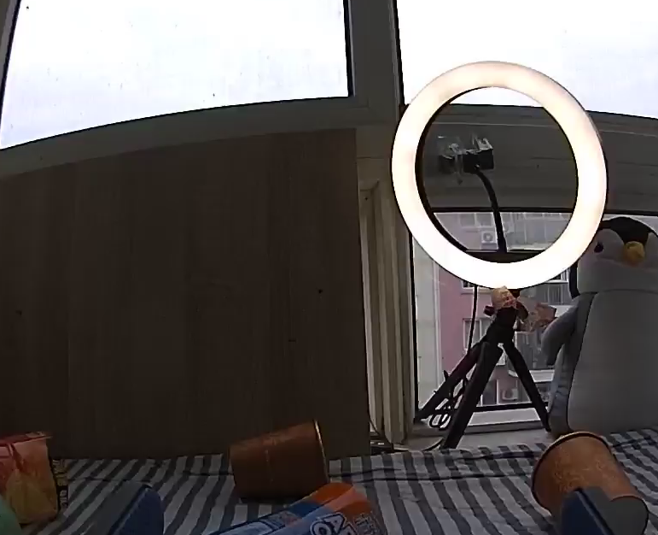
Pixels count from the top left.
Q: For this image, determine the depth of the spot at pixel (39, 502). (Unit: centimetres) Digits only.
A: 38.1
Q: Measured from the camera, is the spot at pixel (282, 504) farther than the spot at pixel (294, 197)? Answer yes or no.
A: No
Q: farther from camera: the spot at pixel (78, 30) than the spot at pixel (96, 460)? Answer yes or no.
A: Yes
Q: From the camera, how far is the spot at pixel (273, 401)? (Unit: centimetres) Digits only.
A: 59.3
Q: how far is the spot at pixel (282, 504) from the spot at pixel (294, 197) in real life
(Unit: centimetres) Digits only.
A: 35.9
Q: From the camera, how far is the spot at pixel (396, 225)? (Unit: centimetres) Digits only.
A: 68.3
Q: Please give distance of the spot at pixel (39, 502) from the spot at pixel (96, 460). (Unit: centimetres) Digits only.
A: 18.8
Q: What distance is there between the spot at pixel (78, 30) and the spot at pixel (273, 401)? (Unit: centimetres) Digits only.
A: 68.0
